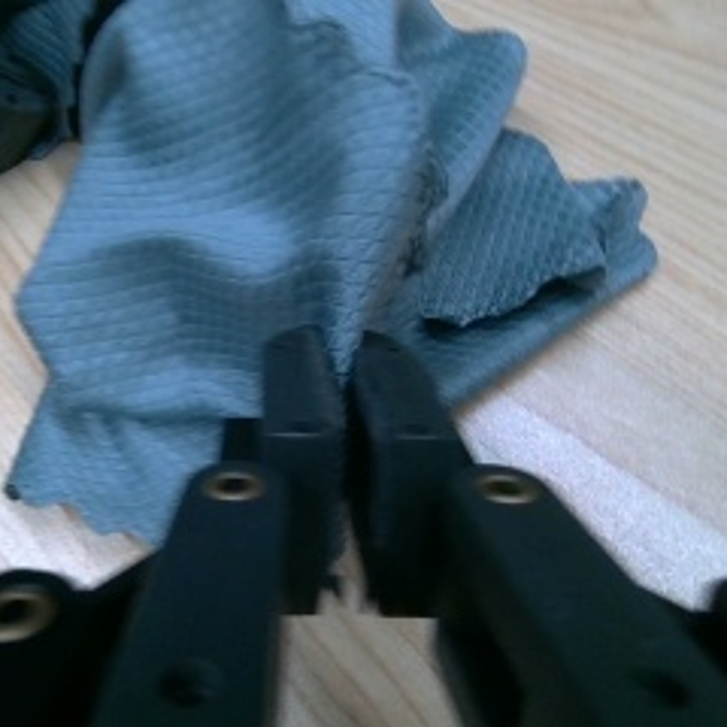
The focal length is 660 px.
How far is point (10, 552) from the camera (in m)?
0.125
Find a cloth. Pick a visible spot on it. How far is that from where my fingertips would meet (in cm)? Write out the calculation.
Where the fingertips would meet: pixel (329, 413), depth ≈ 11.2 cm
Cloth: pixel (325, 113), depth ≈ 10.2 cm
Forward = object depth - fingertip depth = 10.2 - 11.2 = -1.0 cm
Right of the fingertips ≈ -0.1 cm
Down from the fingertips ≈ -4.7 cm
Distance = √(forward² + right² + down²) = √((-1.0)² + (-0.1)² + (-4.7)²) = 4.8 cm
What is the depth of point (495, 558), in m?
0.063
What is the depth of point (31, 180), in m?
0.173
